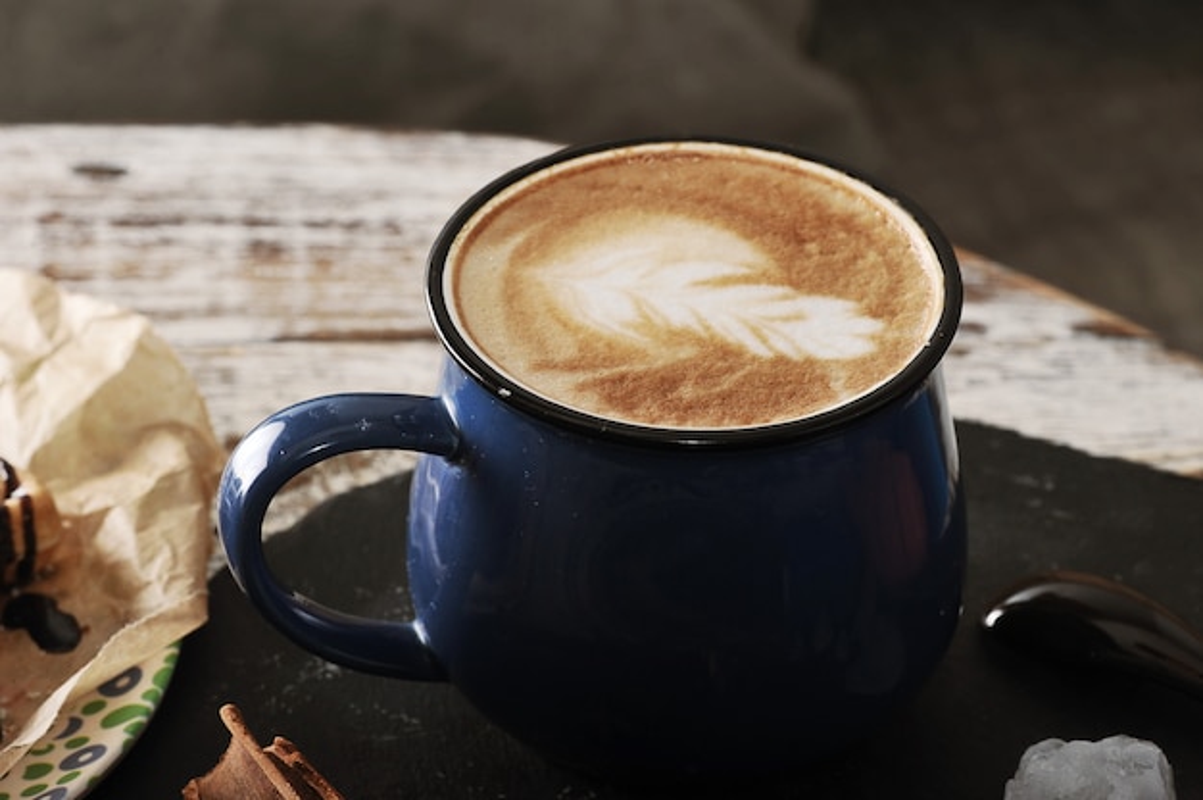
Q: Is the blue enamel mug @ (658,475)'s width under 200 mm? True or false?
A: true
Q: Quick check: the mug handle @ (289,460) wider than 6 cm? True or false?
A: false
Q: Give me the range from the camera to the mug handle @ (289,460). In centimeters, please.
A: around 39.7 cm
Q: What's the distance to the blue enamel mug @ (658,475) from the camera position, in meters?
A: around 0.384 m
